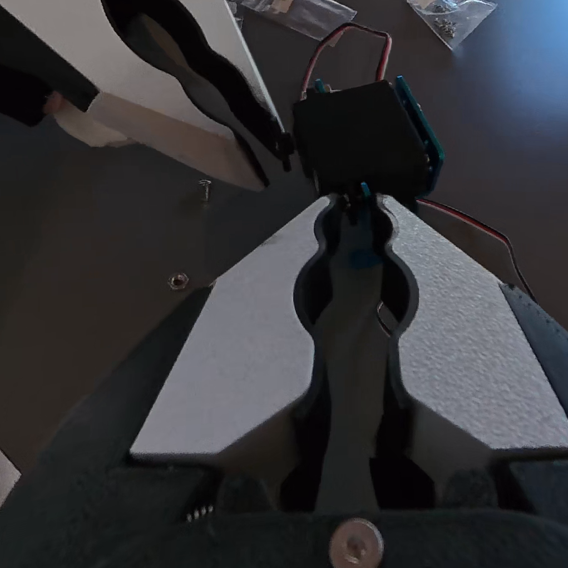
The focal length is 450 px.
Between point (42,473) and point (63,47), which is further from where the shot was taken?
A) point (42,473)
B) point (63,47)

B) point (63,47)

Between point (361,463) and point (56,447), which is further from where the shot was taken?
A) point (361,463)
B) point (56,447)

A) point (361,463)

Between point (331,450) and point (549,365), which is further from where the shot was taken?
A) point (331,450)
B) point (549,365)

A) point (331,450)

